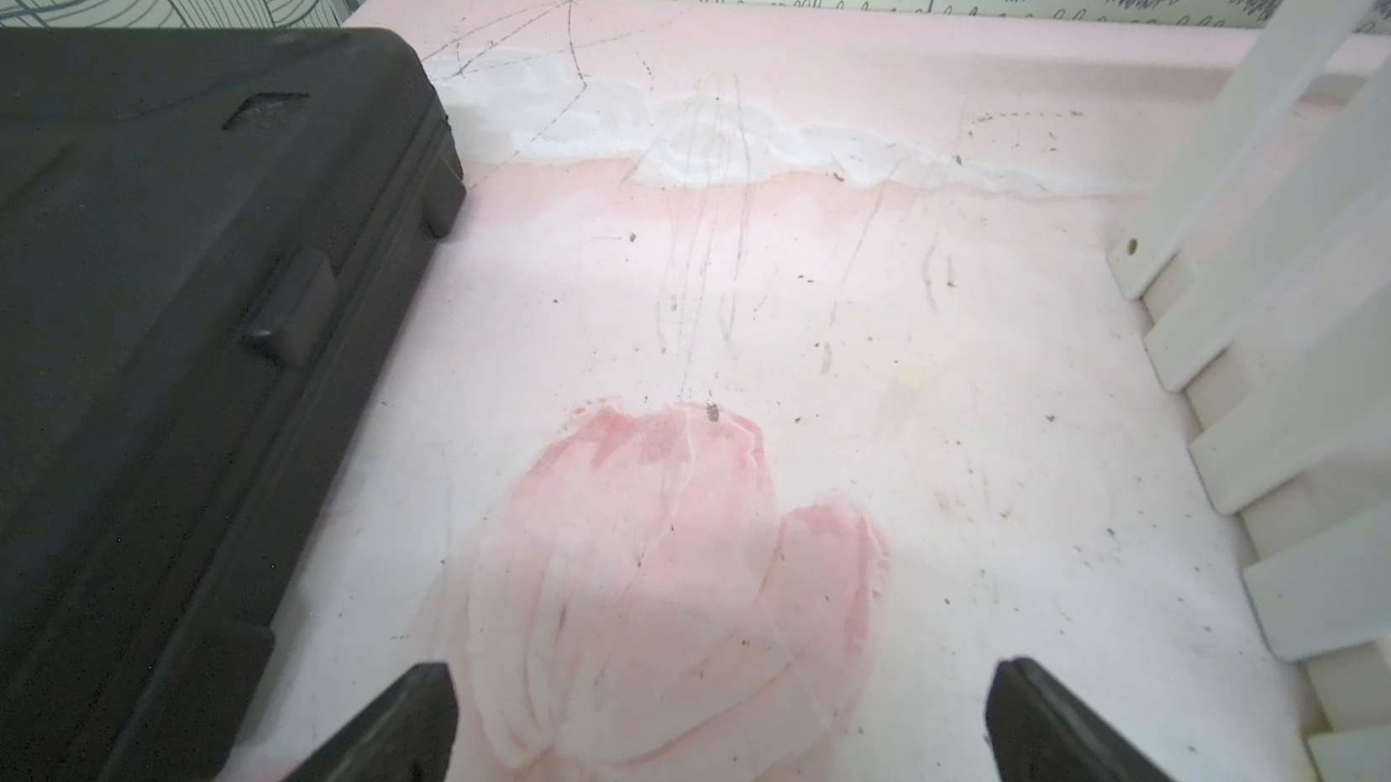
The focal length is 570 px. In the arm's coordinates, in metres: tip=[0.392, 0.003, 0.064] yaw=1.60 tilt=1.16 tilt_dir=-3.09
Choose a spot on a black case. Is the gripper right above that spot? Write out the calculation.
Black case: pixel (191, 199)
Spot straight below the gripper: (729, 745)
Error right in the image ~ -0.136 m
Error up in the image ~ 0.103 m
Image right, in the arm's axes = (cos(yaw), sin(yaw)) = (cos(1.60), sin(1.60)) = (-0.029, 1.000)
Image up, in the arm's axes = (-sin(yaw), cos(yaw)) = (-1.000, -0.029)
Move = error right * image right + error up * image up = -0.136 * (-0.029, 1.000) + 0.103 * (-1.000, -0.029) = (-0.099, -0.139) m
Goal = tip + move = (0.392, 0.003) + (-0.099, -0.139) = (0.293, -0.136) m
Distance to move = sqrt((-0.099)**2 + (-0.139)**2) = 0.171 m
Lined up (within 0.02 m)? 0.171 >= 0.02, so no
